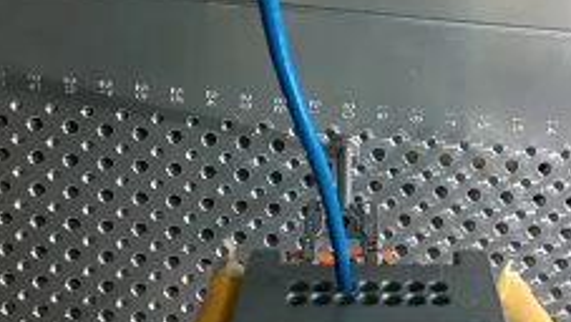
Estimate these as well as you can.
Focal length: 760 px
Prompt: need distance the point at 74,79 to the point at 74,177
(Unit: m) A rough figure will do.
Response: 0.06

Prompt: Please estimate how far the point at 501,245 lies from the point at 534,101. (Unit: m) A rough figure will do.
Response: 0.09

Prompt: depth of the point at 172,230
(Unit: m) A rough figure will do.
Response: 0.47

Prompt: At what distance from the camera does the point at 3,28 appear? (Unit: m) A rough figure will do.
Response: 0.44

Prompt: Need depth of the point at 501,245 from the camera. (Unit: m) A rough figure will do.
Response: 0.45

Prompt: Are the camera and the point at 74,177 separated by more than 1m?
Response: No

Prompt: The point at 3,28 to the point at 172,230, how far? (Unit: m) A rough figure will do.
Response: 0.15

